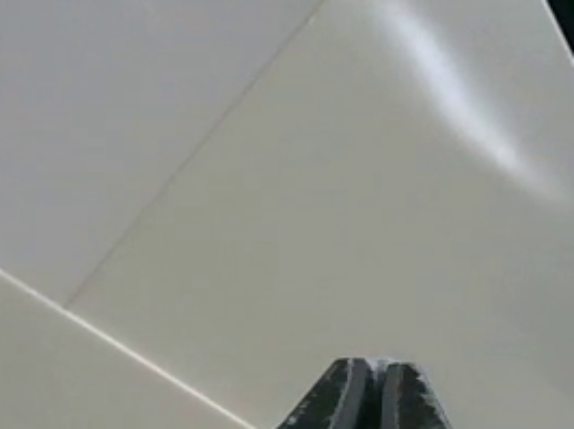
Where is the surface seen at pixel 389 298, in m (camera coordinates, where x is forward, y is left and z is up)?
(1.067, -0.133, -0.108)

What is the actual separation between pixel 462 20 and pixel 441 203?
0.753ft

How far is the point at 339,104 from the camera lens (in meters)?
0.946

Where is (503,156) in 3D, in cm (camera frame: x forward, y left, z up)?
(113.0, -29.6, 7.9)

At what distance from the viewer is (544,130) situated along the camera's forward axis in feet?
3.827

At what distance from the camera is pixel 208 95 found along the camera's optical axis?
84.3 centimetres

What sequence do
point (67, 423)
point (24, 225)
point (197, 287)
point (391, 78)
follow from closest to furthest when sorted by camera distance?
1. point (24, 225)
2. point (67, 423)
3. point (197, 287)
4. point (391, 78)

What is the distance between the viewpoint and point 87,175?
792 millimetres

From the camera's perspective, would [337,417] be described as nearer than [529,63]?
Yes

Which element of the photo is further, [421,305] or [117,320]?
[421,305]

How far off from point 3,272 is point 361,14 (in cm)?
45.2

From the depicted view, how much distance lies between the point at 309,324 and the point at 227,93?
30.0 centimetres

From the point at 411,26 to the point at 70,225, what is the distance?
1.453 feet

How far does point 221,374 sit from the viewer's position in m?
0.940

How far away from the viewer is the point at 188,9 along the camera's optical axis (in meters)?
0.804

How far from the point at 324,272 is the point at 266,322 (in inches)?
3.64

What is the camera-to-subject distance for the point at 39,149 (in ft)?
2.493

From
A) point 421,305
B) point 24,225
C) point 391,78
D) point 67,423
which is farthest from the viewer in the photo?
point 421,305

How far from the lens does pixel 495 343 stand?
1226 millimetres

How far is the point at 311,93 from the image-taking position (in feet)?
3.021

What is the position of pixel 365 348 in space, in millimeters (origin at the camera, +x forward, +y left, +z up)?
(1064, -102, -171)

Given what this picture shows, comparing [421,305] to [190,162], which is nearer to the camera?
[190,162]

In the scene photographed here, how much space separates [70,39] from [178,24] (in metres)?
0.102
